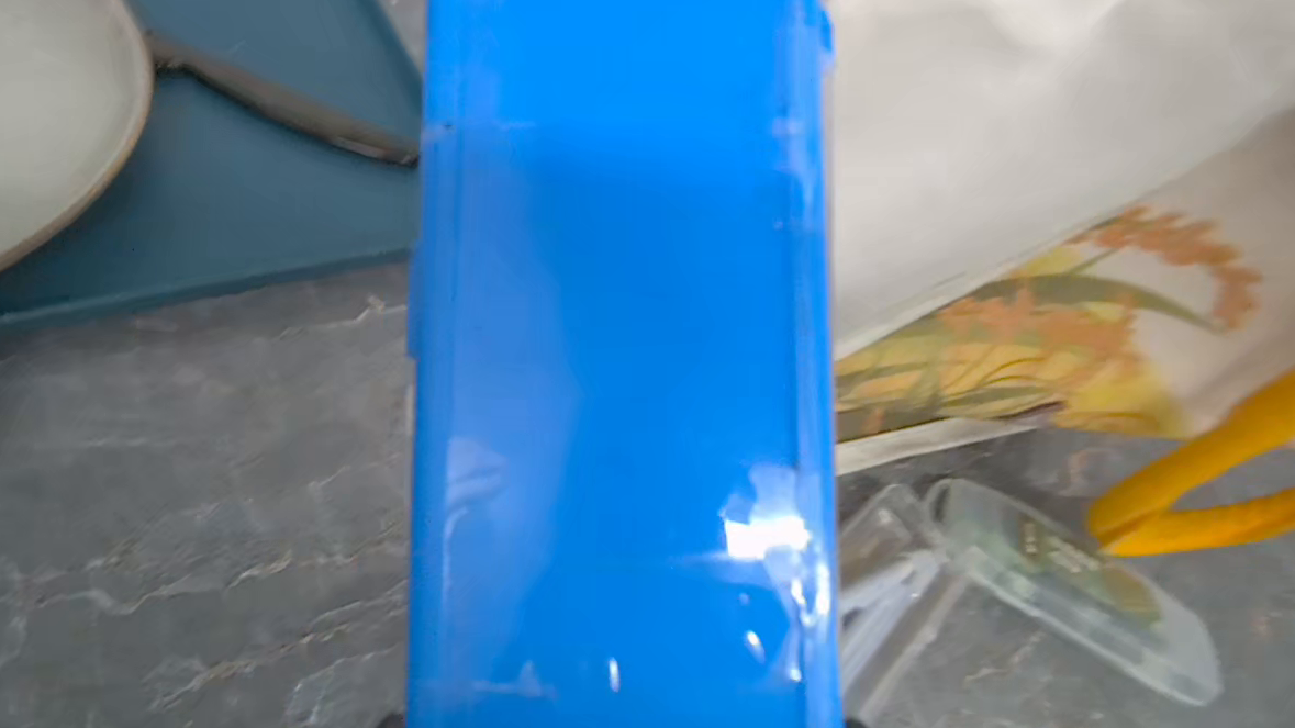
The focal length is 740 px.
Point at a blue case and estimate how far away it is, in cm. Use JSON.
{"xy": [627, 714], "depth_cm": 7.8}
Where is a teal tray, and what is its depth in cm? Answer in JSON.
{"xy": [232, 205], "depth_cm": 26.6}
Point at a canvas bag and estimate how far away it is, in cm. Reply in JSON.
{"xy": [1214, 129], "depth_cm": 19.2}
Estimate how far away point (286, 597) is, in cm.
20.6
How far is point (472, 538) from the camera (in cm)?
8.2
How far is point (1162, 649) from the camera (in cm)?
31.0
